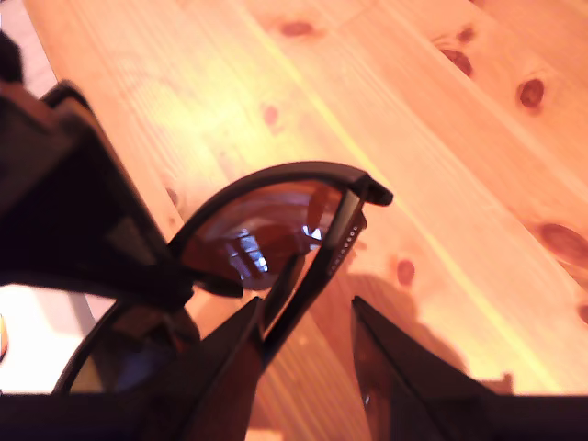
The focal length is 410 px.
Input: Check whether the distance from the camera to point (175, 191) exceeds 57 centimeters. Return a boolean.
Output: false
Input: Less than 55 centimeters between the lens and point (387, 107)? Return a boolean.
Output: true
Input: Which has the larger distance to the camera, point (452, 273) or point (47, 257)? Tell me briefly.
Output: Point (452, 273) is further.
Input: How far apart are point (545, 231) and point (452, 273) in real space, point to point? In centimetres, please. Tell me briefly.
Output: About 6.1 centimeters apart.
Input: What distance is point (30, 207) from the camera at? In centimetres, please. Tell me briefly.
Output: I'd say 10.4 centimeters.
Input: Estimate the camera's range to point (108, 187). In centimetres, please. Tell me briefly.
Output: About 11.7 centimeters.
